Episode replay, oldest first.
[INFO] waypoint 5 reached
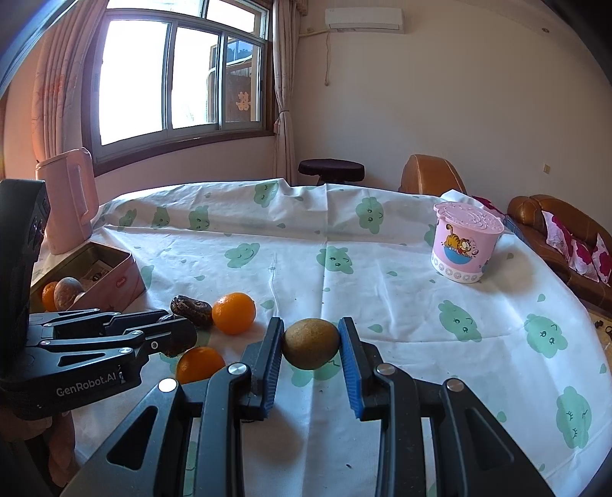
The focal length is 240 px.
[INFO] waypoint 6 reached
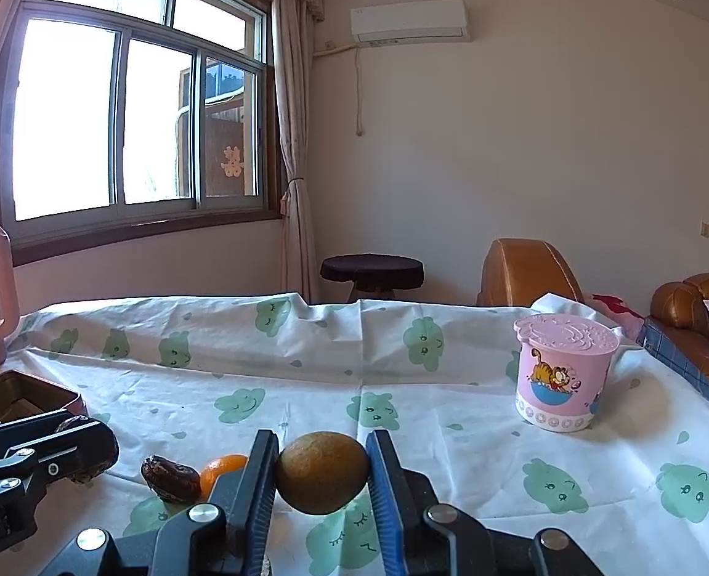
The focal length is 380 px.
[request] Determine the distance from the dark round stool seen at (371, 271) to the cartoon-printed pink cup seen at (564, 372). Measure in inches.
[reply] 70.7 inches
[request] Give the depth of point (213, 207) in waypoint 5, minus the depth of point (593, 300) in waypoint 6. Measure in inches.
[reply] -35.6 inches
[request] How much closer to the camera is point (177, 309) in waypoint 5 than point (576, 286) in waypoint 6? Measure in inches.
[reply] 38.3 inches
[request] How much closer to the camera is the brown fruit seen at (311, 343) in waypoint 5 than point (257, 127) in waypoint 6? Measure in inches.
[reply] 83.6 inches
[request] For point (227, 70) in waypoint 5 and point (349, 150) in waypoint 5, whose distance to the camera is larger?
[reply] point (349, 150) in waypoint 5
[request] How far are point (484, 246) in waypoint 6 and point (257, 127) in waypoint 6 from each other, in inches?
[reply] 64.2 inches
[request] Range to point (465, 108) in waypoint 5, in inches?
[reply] 59.3 inches
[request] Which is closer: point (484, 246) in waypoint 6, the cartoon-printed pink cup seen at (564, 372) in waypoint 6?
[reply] the cartoon-printed pink cup seen at (564, 372) in waypoint 6
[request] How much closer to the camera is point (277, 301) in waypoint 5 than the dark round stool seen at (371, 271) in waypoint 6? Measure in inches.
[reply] 72.2 inches
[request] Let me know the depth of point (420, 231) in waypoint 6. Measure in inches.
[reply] 97.6 inches
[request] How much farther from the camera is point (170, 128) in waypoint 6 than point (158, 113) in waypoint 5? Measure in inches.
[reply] 23.9 inches
